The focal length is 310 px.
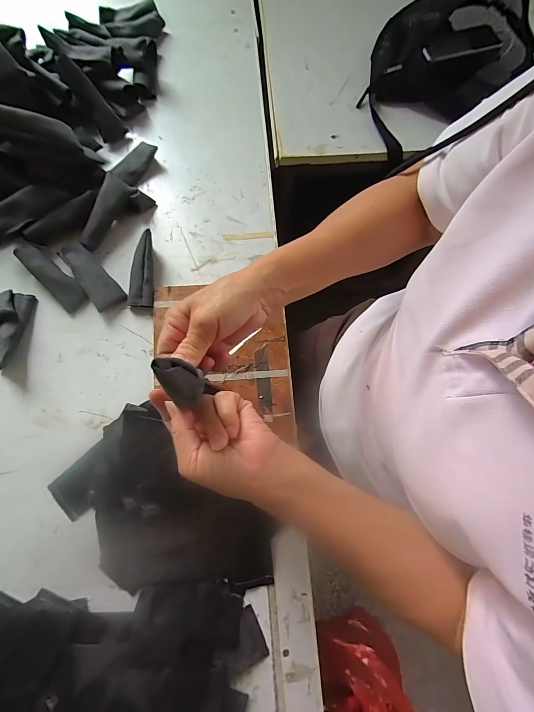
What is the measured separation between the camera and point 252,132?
52.0 centimetres

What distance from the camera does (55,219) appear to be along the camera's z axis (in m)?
0.442

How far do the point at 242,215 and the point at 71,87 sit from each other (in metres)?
0.316

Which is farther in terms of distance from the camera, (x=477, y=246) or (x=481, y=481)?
(x=477, y=246)

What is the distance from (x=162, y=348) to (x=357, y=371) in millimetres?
221

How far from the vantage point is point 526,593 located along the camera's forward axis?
0.157 metres

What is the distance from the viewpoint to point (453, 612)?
237 mm

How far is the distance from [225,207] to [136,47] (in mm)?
284

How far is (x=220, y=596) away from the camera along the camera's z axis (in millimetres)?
367

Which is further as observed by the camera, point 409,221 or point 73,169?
point 73,169

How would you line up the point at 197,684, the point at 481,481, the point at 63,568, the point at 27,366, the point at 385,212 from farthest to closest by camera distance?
the point at 27,366 > the point at 63,568 > the point at 197,684 > the point at 385,212 > the point at 481,481

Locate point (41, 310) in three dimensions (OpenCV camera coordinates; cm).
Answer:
(-31.5, -6.3, 43.7)

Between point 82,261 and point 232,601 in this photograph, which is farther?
point 82,261

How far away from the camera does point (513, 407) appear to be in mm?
177

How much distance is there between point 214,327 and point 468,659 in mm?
290

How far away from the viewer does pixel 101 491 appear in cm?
37.7

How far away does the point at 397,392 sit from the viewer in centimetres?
26.8

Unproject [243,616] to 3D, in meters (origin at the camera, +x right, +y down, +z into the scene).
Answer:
(-0.028, 0.304, 0.365)

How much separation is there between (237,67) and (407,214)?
48.9 cm

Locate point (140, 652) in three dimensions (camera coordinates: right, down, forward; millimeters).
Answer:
(-135, 318, 335)

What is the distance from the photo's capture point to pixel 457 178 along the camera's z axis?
0.796ft

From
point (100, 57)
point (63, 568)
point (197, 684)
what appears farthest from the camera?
point (100, 57)

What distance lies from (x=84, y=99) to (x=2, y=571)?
65.4 cm
